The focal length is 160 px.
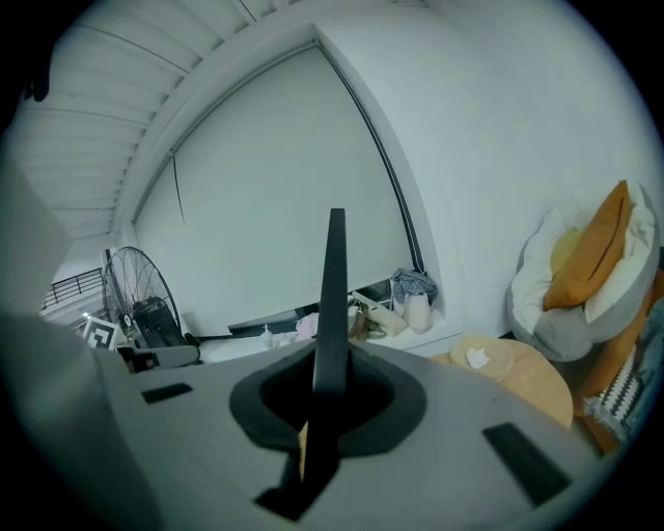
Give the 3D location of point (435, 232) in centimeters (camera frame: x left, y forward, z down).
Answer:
(-46.8, 62.8, -13.6)

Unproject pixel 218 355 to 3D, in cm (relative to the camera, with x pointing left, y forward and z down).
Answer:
(112.2, 122.2, 91.6)

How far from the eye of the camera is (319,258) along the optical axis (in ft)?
3.317

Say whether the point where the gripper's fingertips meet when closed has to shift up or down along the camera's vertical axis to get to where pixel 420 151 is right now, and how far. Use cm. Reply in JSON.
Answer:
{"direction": "up", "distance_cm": 54.8}

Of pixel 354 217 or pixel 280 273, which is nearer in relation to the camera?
pixel 354 217

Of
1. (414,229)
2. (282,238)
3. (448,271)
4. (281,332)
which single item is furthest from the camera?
(281,332)

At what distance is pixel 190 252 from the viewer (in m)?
1.183

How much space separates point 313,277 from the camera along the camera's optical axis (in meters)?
1.049

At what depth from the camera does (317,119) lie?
786mm

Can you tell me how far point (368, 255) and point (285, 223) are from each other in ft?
1.875

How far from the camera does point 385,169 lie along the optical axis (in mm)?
829

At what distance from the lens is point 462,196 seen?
56.4 cm

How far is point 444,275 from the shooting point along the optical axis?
66.1 centimetres

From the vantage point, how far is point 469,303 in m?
0.666

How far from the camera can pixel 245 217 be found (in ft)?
3.289

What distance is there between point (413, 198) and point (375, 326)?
746mm

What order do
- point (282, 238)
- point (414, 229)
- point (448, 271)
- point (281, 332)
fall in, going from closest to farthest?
point (448, 271) → point (414, 229) → point (282, 238) → point (281, 332)

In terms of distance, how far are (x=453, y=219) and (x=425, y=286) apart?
35.5 centimetres

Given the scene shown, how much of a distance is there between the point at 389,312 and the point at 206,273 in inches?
58.64

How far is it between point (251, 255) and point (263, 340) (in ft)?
2.092

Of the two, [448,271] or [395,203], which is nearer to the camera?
[448,271]

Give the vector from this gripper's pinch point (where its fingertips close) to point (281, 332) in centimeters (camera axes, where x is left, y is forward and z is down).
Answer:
(38.3, 103.1, 49.1)

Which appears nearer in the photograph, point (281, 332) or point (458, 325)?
point (458, 325)

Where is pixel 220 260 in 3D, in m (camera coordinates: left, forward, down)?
(0.909, 1.128, -0.017)

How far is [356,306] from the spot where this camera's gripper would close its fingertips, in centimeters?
84.2

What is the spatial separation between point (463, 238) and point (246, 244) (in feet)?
4.308

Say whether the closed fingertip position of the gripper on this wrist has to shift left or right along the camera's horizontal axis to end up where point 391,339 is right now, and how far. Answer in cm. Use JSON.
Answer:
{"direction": "right", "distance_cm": 34.6}
